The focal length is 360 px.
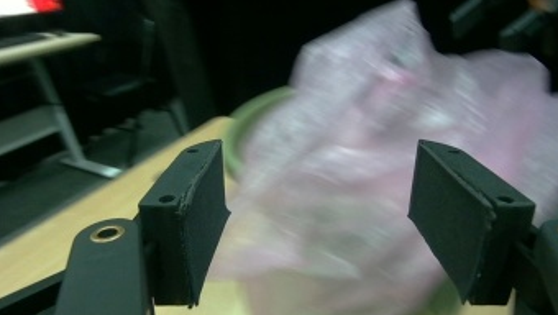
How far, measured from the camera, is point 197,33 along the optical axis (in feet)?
5.123

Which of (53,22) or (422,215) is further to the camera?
(53,22)

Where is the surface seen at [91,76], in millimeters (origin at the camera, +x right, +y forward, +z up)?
(-1146, 2205, 496)

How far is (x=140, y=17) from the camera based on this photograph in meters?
2.221

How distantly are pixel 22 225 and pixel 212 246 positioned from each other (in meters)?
1.959

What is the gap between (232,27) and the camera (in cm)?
149.3

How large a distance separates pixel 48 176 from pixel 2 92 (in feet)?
1.602

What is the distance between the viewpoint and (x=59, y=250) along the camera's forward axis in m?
0.473

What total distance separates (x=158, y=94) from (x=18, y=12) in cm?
86.7

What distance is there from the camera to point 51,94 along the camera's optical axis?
1.914 meters

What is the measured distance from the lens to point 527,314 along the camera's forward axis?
65mm

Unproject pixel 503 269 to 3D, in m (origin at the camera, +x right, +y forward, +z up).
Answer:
(0.048, 0.073, -0.024)

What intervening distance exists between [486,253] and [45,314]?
0.087 meters

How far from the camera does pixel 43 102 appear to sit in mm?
1991

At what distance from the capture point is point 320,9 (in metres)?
1.227

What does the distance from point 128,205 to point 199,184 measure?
516 mm

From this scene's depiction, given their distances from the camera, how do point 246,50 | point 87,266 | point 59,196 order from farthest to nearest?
point 59,196 > point 246,50 > point 87,266

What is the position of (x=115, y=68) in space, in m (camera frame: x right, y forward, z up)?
(-1.044, 2.312, 0.573)

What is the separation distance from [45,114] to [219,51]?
108.3cm

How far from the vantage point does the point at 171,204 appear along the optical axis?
7.3 cm

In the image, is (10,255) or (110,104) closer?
(10,255)

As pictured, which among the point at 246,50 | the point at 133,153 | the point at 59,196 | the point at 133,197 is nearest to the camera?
the point at 133,197

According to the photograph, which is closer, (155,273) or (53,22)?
(155,273)
